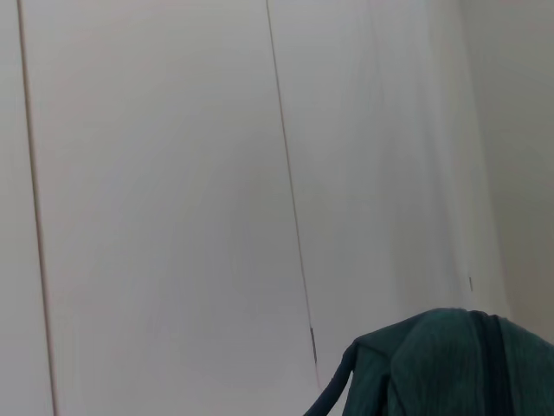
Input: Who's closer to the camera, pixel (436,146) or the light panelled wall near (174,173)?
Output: the light panelled wall near (174,173)
